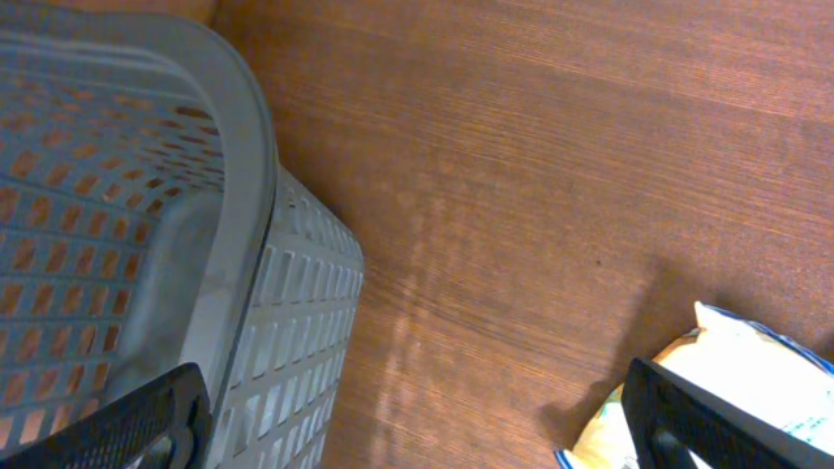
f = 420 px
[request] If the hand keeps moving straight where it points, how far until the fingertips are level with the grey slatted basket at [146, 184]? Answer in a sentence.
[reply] Only counting the approach direction, the grey slatted basket is forward of the fingertip plane by 29.7 cm.
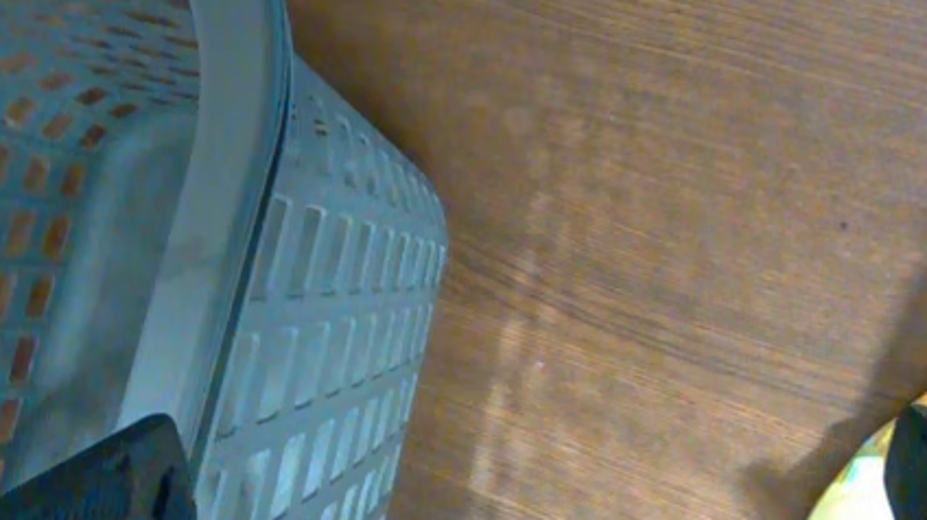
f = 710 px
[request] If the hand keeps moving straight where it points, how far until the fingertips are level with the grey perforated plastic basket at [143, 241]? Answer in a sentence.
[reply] Only counting the approach direction, the grey perforated plastic basket is forward of the fingertip plane by 30.7 cm.
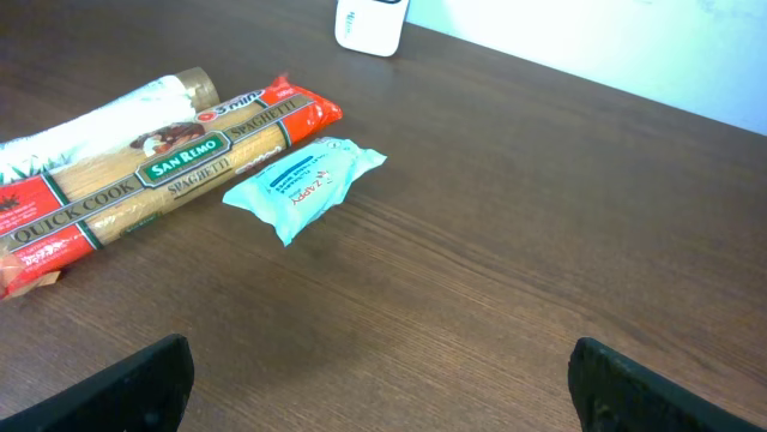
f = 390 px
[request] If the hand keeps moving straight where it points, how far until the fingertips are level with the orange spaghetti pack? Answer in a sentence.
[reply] Only counting the approach direction, the orange spaghetti pack is forward of the fingertip plane by 19.3 cm.
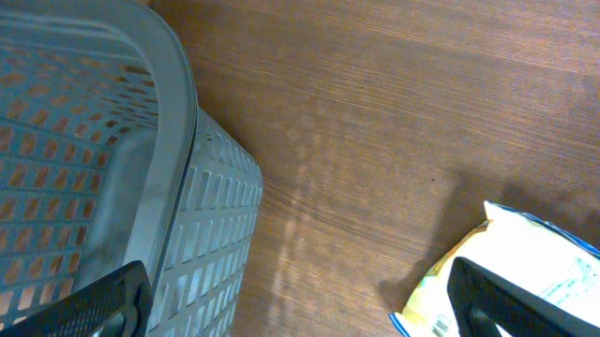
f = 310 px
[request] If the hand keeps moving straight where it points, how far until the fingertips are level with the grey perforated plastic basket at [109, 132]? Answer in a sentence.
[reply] Only counting the approach direction, the grey perforated plastic basket is forward of the fingertip plane by 32.4 cm.
